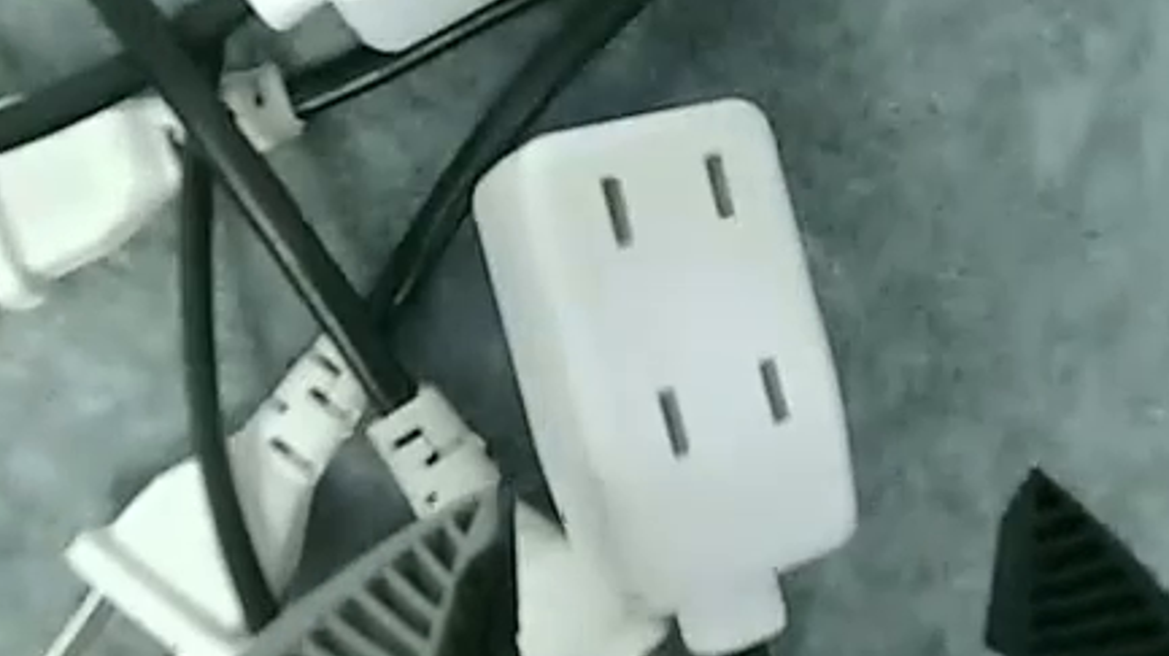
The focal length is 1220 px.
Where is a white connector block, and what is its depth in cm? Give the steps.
Location: (643, 252)
Opposite edges: (610, 121), (747, 644)
Apparent size = sqrt((747 - 610)**2 + (644 - 121)**2) = 541 px
Real size ~ 5.6 cm
Depth = focal length * real size / apparent size = 1220 * 5.6 / 541 = 12.6 cm
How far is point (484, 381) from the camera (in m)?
0.146
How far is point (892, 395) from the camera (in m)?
0.146
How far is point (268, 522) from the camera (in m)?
0.139
